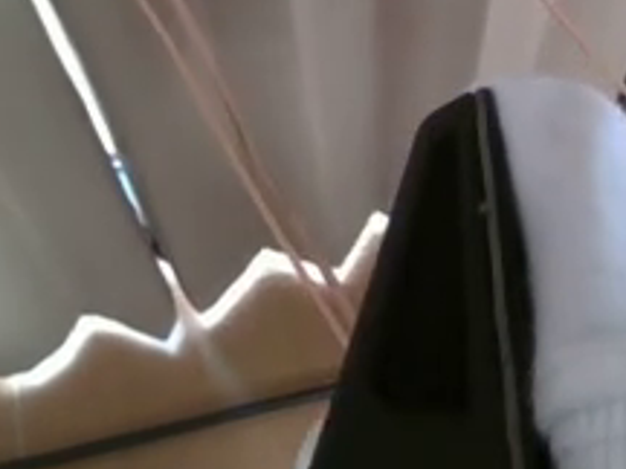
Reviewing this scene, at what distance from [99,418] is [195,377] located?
142mm

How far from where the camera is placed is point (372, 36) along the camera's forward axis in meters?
1.02

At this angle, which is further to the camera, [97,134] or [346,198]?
[346,198]

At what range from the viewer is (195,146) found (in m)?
1.09

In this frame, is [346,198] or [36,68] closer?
[36,68]

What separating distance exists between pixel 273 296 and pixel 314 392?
0.557ft

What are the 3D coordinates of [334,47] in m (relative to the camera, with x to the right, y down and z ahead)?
(0.024, -0.195, 0.986)

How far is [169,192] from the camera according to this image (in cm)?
115.2

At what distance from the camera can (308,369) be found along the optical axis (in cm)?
145.1

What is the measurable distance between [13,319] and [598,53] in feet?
2.75

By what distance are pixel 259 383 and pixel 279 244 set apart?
0.679 feet

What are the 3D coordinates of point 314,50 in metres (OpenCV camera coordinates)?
(0.003, -0.187, 0.964)

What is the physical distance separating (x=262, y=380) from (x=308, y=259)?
19.2 cm

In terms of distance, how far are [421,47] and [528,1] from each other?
0.13 meters

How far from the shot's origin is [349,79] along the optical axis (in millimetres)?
1066

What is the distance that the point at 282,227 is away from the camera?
133.4 cm

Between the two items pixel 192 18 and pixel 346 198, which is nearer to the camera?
pixel 192 18

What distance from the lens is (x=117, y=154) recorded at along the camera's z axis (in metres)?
1.04

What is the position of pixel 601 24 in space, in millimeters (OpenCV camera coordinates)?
(329, -241, 1048)

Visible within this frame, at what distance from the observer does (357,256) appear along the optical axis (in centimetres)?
147.7

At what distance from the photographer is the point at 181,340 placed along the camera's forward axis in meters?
1.48
